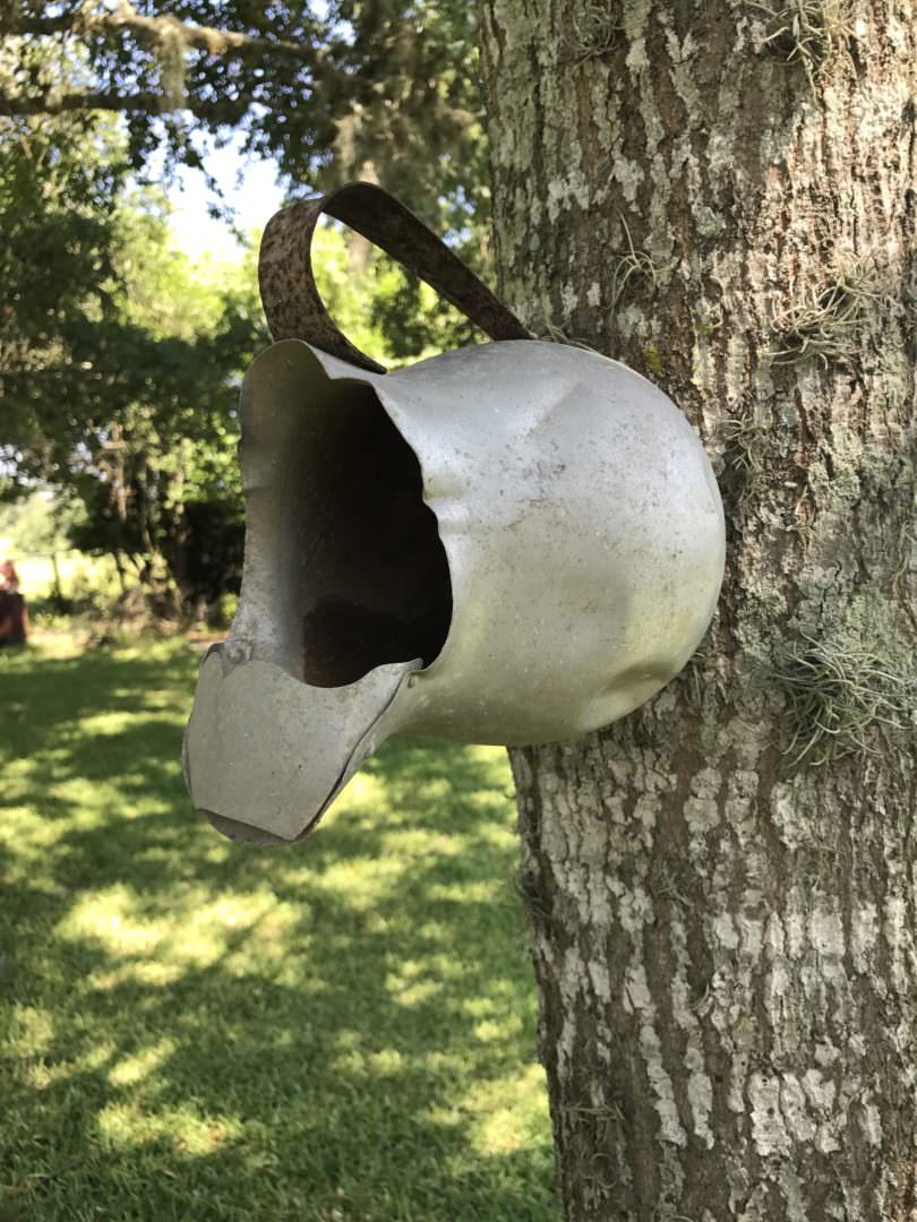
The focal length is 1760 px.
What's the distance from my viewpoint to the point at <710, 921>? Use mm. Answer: Approx. 747 millimetres.
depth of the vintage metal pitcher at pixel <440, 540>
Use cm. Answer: Approx. 63.0 centimetres.
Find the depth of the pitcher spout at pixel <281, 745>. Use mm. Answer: Approx. 590 millimetres.
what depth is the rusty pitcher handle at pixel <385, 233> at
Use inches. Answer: Approx. 26.6 inches.
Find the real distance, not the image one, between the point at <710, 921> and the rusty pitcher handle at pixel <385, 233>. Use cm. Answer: Approx. 31.7 centimetres.
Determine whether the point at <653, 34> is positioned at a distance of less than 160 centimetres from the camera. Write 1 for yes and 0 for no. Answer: 1
